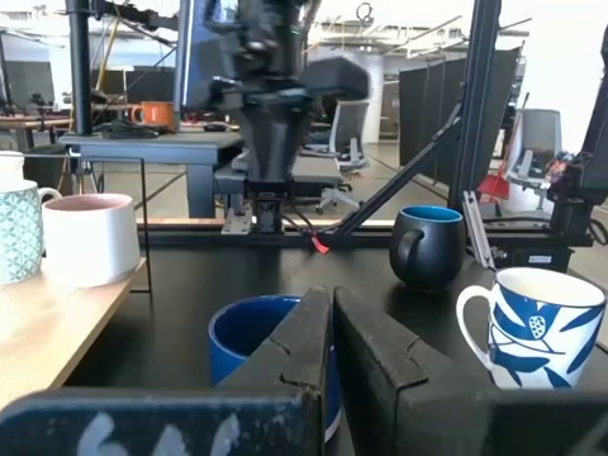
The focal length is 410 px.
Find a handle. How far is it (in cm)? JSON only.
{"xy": [412, 236], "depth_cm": 55.9}
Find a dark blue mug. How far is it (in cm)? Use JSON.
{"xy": [243, 323], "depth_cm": 34.9}
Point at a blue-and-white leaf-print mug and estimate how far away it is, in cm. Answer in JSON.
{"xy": [547, 304], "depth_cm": 31.3}
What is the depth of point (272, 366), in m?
0.064
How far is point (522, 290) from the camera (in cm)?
34.8
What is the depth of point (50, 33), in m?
4.377
